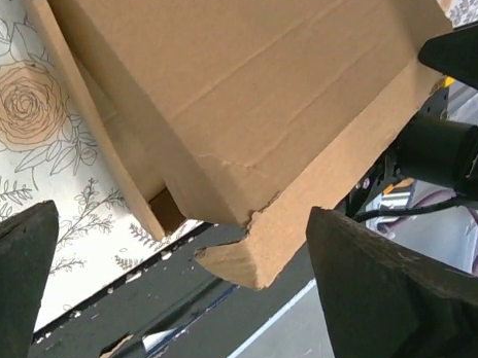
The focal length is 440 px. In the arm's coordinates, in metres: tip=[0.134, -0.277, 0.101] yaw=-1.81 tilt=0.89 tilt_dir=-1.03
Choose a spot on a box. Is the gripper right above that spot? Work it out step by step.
Box: at (245, 21)
Where the gripper would land: (59, 159)
Error right in the image ≈ 0.061 m
Error up in the image ≈ 0.064 m
Image right, in the arm's axes = (cos(yaw), sin(yaw)) = (cos(-1.81), sin(-1.81)) = (-0.237, -0.972)
Image up, in the arm's axes = (-sin(yaw), cos(yaw)) = (0.972, -0.237)
Move = error right · image right + error up · image up = 0.061 · (-0.237, -0.972) + 0.064 · (0.972, -0.237) = (0.048, -0.074) m
Target = tip + move = (0.134, -0.277) + (0.048, -0.074) = (0.182, -0.351) m
Distance to move = √(0.048² + (-0.074)²) = 0.088 m
Lined up (within 0.02 m)? 0.088 ≥ 0.02, so no
